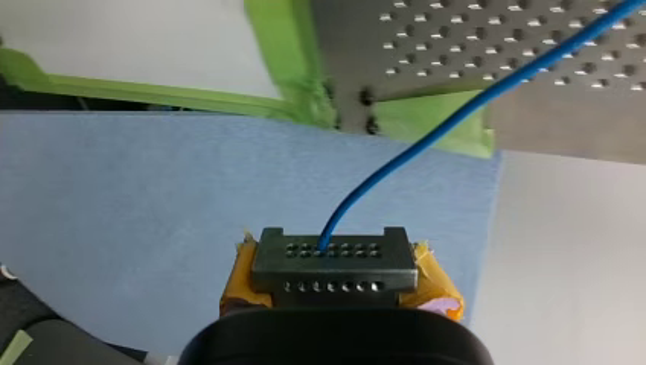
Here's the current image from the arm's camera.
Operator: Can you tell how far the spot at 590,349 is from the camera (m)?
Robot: I'd say 0.671 metres.
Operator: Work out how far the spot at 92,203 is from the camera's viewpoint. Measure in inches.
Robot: 20.3 inches.
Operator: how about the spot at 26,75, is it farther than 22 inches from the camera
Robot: No.
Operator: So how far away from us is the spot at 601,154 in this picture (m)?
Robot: I'd say 0.312 metres.
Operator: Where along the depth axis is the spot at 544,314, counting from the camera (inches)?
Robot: Close to 26.9 inches.
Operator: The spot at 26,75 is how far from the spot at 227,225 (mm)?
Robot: My estimate is 244 millimetres.
